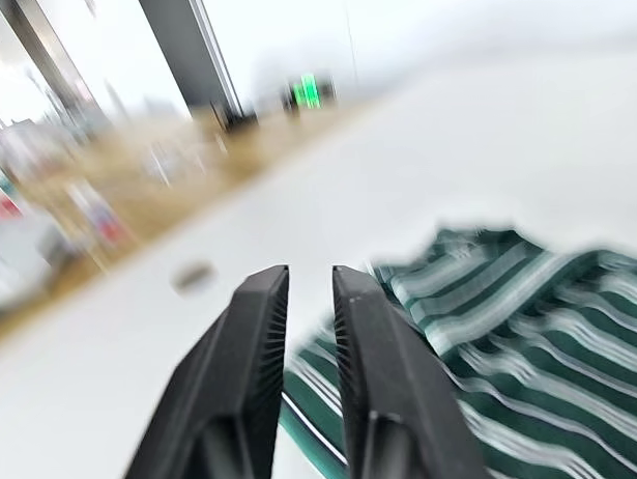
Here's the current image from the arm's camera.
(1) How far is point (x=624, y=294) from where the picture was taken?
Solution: 18 centimeters
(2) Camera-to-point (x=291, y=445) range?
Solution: 17 centimeters
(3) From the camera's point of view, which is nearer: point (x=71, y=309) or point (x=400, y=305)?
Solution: point (x=400, y=305)
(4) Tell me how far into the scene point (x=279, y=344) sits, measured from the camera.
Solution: 7 centimeters
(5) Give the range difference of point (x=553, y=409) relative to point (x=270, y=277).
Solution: 6 centimeters
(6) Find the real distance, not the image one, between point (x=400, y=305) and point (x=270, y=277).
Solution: 15 centimeters
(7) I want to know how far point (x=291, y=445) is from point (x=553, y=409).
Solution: 13 centimeters
